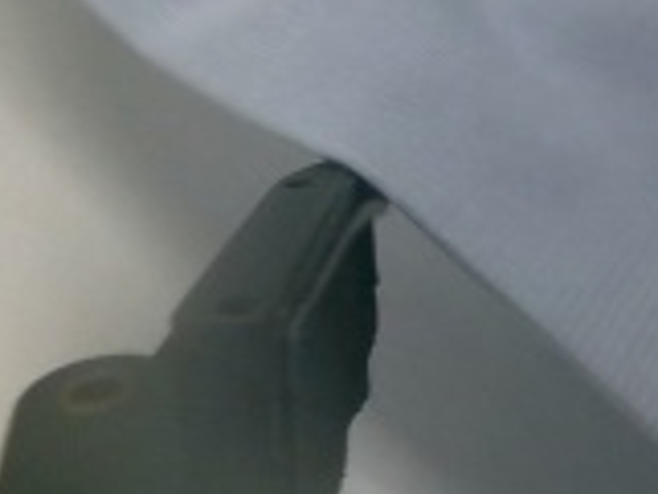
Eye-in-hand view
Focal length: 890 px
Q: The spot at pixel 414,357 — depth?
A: 16.2 cm
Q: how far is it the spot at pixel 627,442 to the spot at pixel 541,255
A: 6.1 cm
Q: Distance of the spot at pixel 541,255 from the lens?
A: 9.7 cm
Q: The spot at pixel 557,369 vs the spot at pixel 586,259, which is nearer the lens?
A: The spot at pixel 586,259
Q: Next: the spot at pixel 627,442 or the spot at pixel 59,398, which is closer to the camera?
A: The spot at pixel 59,398
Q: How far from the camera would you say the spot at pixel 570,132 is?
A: 10.8 cm
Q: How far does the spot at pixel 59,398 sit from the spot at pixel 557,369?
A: 10.1 cm
